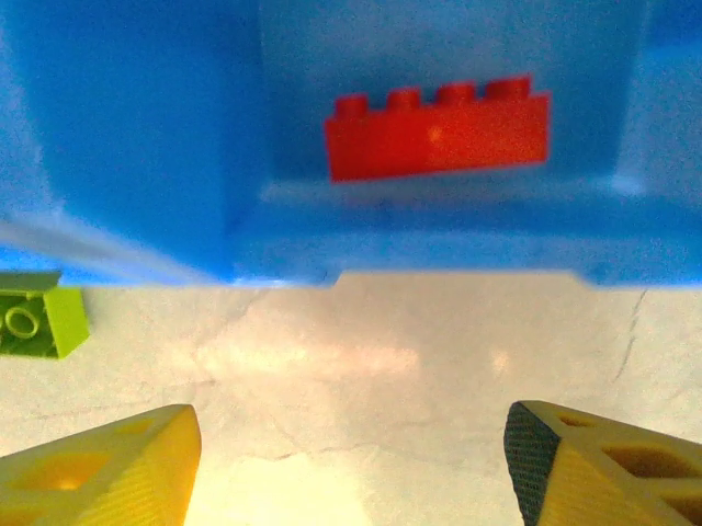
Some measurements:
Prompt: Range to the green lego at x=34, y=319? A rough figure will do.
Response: 174 millimeters.

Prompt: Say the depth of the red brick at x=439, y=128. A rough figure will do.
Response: 122 millimeters.

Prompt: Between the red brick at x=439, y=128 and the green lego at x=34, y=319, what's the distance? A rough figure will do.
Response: 173 millimeters.

